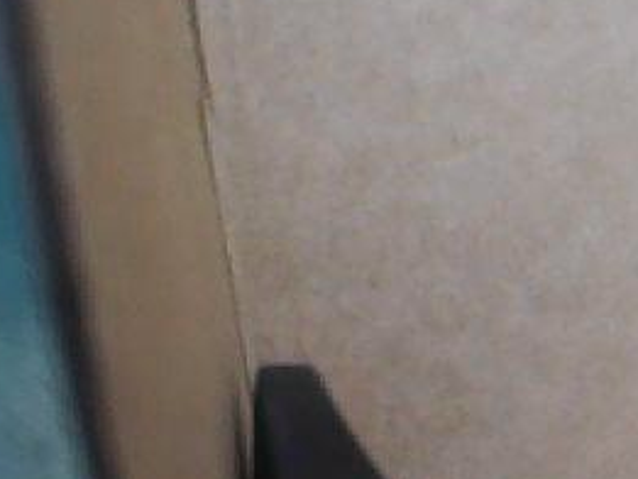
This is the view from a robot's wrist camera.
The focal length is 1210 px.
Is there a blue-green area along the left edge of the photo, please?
Yes, there is a blue-green area along the left edge.
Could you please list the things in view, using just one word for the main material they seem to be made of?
Cardboard
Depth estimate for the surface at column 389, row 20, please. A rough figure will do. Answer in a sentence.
In camera coordinates, the surface at column 389, row 20 has a depth of 19cm.
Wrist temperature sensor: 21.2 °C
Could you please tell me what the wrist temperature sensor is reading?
The wrist temperature sensor is reading 21.2 °C.
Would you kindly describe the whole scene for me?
The view is a blurry close-up dominated by a plain, mottled greyish-brown surface on the right, with a smoother tan strip beside it. A dark line and a teal area run along the left side. A black, tapered shape, possibly part of the gripper, pokes in from the bottom.
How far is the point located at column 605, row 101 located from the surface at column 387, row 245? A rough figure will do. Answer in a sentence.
Measured in 3D, the distance from the point located at column 605, row 101 to the surface at column 387, row 245 is 4cm.
